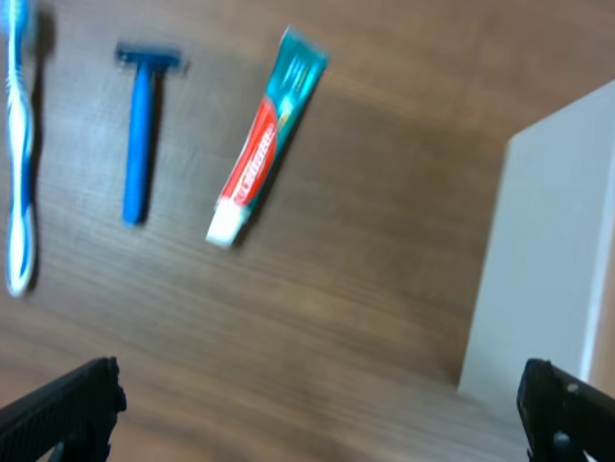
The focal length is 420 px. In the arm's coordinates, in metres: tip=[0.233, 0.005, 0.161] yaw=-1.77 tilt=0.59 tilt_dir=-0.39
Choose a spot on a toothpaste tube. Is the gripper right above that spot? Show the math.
Toothpaste tube: at (300, 64)
Spot straight below the gripper: (284, 317)
Offset right in the image ≈ 0.006 m
Offset up in the image ≈ 0.164 m
Image right, in the arm's axes = (cos(yaw), sin(yaw)) = (cos(-1.77), sin(-1.77)) = (-0.198, -0.980)
Image up, in the arm's axes = (-sin(yaw), cos(yaw)) = (0.980, -0.198)
Move = offset right × image right + offset up × image up = 0.006 × (-0.198, -0.980) + 0.164 × (0.980, -0.198) = (0.160, -0.038) m
New position = tip + move = (0.233, 0.005) + (0.160, -0.038) = (0.393, -0.033) m
Length of the move = √(0.160² + (-0.038)²) = 0.164 m
Lined up (within 0.02 m)? 0.164 ≥ 0.02, so no
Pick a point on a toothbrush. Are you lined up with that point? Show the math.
Toothbrush: at (21, 261)
Spot straight below the gripper: (284, 317)
Offset right in the image ≈ -0.157 m
Offset up in the image ≈ 0.033 m
Image right, in the arm's axes = (cos(yaw), sin(yaw)) = (cos(-1.77), sin(-1.77)) = (-0.198, -0.980)
Image up, in the arm's axes = (-sin(yaw), cos(yaw)) = (0.980, -0.198)
Move = offset right × image right + offset up × image up = -0.157 × (-0.198, -0.980) + 0.033 × (0.980, -0.198) = (0.063, 0.147) m
New position = tip + move = (0.233, 0.005) + (0.063, 0.147) = (0.296, 0.152) m
Length of the move = √(0.063² + 0.147²) = 0.160 m
Lined up (within 0.02 m)? 0.160 ≥ 0.02, so no
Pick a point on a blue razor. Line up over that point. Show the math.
Blue razor: at (155, 59)
Spot straight below the gripper: (284, 317)
Offset right in the image ≈ -0.087 m
Offset up in the image ≈ 0.162 m
Image right, in the arm's axes = (cos(yaw), sin(yaw)) = (cos(-1.77), sin(-1.77)) = (-0.198, -0.980)
Image up, in the arm's axes = (-sin(yaw), cos(yaw)) = (0.980, -0.198)
Move = offset right × image right + offset up × image up = -0.087 × (-0.198, -0.980) + 0.162 × (0.980, -0.198) = (0.176, 0.053) m
New position = tip + move = (0.233, 0.005) + (0.176, 0.053) = (0.409, 0.058) m
Length of the move = √(0.176² + 0.053²) = 0.184 m
Lined up to begin with (within 0.02 m)? 0.184 ≥ 0.02, so no
